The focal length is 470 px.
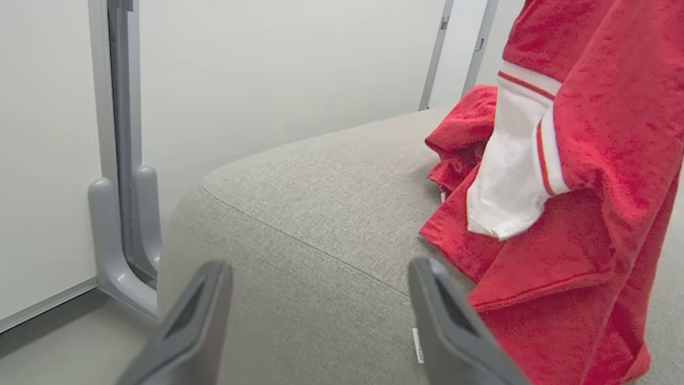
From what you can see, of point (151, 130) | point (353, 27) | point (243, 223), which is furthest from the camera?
point (353, 27)

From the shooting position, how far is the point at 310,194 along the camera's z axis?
0.462 m

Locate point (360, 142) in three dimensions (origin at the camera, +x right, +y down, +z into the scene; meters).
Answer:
(0.024, -0.062, 0.612)

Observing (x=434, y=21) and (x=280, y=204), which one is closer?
(x=280, y=204)

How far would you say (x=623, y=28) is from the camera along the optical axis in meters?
0.258

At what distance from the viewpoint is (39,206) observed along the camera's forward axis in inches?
23.86

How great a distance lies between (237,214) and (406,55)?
3.289 feet

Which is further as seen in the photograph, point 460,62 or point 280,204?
point 460,62

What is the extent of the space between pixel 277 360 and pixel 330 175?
0.639ft

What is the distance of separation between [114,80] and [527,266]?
0.607m

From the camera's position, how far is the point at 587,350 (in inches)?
10.53

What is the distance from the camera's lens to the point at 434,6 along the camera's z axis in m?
1.359

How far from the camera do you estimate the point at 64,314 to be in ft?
2.398

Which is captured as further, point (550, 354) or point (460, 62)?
point (460, 62)

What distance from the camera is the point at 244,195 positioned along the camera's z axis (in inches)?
18.51

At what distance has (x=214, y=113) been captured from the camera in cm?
83.1

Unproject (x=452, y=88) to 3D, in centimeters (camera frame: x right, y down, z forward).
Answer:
(35.2, -33.0, 154.2)

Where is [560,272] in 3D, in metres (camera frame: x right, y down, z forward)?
(0.127, 0.047, 0.271)

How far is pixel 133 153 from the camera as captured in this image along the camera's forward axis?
71.5 centimetres

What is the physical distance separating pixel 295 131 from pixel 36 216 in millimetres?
557

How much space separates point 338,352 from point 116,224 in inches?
19.37

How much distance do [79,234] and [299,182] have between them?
0.392m

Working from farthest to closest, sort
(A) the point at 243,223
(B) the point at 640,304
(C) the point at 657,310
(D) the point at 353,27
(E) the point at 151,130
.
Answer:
(D) the point at 353,27 > (E) the point at 151,130 > (A) the point at 243,223 > (C) the point at 657,310 > (B) the point at 640,304
